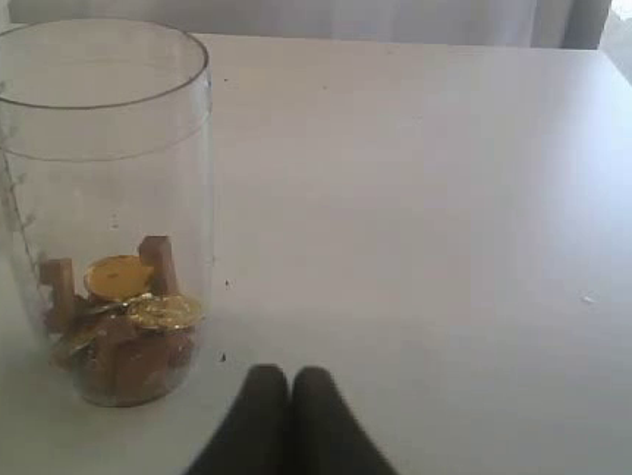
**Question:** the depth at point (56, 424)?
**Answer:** About 320 mm.

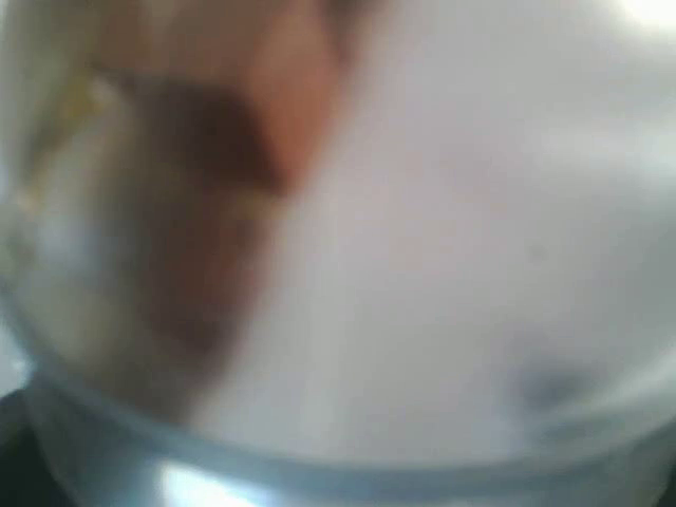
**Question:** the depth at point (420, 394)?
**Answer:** About 102 mm.

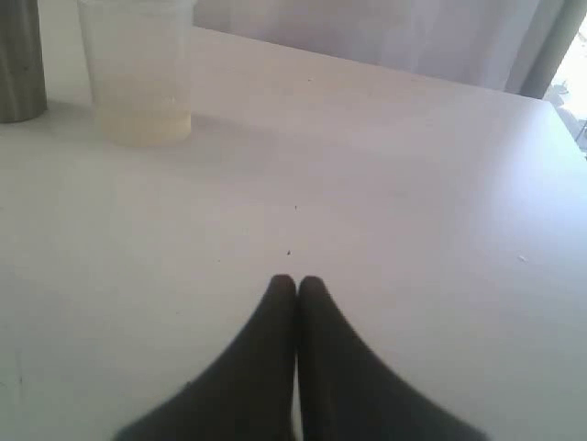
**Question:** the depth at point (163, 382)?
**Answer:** About 257 mm.

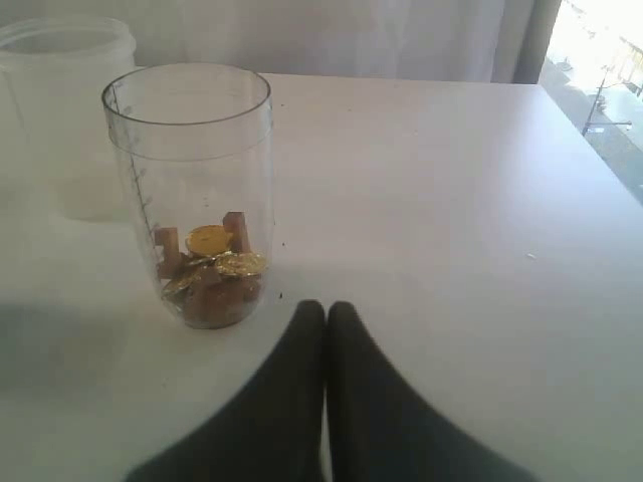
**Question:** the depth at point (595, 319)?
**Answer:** About 353 mm.

